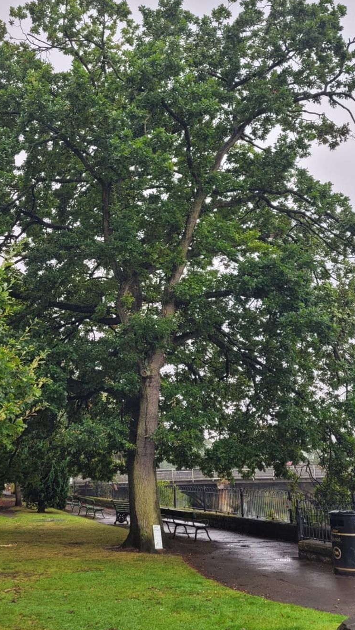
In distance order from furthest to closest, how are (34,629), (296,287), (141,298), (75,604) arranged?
1. (141,298)
2. (296,287)
3. (75,604)
4. (34,629)

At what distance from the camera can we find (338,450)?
14.4m

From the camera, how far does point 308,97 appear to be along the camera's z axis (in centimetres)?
1815

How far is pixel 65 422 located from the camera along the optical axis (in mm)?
16725

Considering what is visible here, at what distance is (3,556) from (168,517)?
11.0 meters

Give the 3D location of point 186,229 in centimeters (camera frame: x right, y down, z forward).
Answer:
(28, -263, 1705)

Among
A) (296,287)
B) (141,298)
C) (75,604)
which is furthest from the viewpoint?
(141,298)

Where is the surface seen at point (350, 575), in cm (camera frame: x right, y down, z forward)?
(337, 507, 1130)

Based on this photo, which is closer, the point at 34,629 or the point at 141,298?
the point at 34,629

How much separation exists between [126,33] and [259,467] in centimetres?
1467

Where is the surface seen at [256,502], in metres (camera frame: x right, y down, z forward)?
(2.94, 6.99, 21.43)

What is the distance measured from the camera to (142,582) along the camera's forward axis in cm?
1036

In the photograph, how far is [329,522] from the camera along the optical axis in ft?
42.1

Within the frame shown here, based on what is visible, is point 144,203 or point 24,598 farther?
point 144,203

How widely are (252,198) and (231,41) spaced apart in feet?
16.1

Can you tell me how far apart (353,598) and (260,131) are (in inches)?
564

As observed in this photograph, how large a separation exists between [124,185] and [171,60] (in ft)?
11.5

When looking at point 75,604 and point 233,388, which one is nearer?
point 75,604

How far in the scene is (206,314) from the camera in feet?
50.1

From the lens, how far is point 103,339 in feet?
50.1

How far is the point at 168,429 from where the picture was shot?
14.4 m

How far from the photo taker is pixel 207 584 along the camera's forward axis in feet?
33.6

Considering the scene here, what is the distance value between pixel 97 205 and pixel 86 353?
18.3 feet
